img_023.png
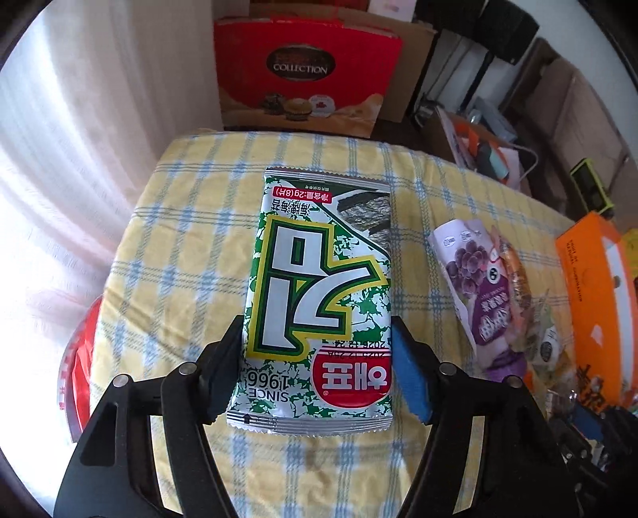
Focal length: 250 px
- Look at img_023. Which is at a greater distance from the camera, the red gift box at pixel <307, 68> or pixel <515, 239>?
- The red gift box at pixel <307, 68>
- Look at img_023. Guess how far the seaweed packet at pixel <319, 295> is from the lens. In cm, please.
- ~11.1 centimeters
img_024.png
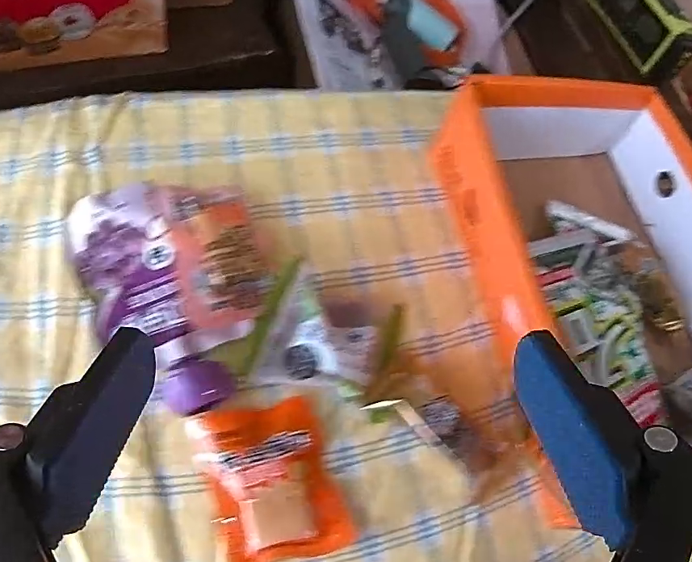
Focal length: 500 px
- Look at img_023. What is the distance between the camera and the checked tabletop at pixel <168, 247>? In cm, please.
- ~14.3 centimeters
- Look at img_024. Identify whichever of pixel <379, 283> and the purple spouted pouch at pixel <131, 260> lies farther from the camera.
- Pixel <379, 283>
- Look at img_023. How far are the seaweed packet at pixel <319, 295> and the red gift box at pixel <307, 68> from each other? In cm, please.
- ~40.0 centimeters
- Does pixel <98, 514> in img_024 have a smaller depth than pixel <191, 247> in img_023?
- Nope
